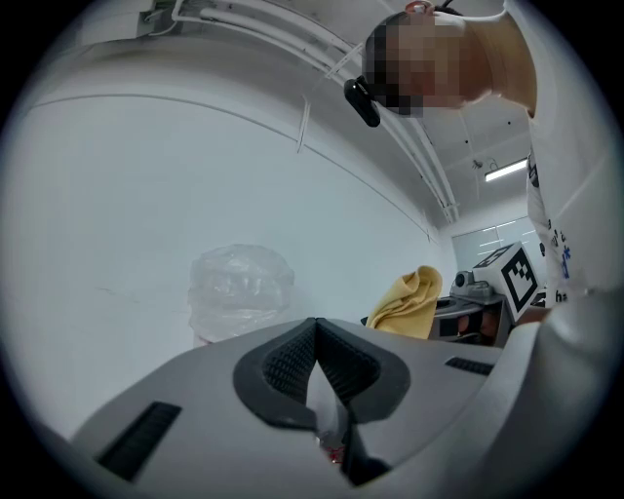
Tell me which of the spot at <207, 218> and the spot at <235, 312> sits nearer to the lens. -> The spot at <235, 312>.
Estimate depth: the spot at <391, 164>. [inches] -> ~70.2 in.
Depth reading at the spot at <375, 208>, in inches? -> ~45.9 in.
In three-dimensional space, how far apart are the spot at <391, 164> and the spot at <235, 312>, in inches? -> ~93.6 in.
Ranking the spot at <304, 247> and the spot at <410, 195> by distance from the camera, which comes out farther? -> The spot at <410, 195>.
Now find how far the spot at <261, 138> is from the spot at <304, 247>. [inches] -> ~24.4 in.
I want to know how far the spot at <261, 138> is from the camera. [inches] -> ~25.6 in.
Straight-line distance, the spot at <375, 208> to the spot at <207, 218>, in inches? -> ~46.4 in.
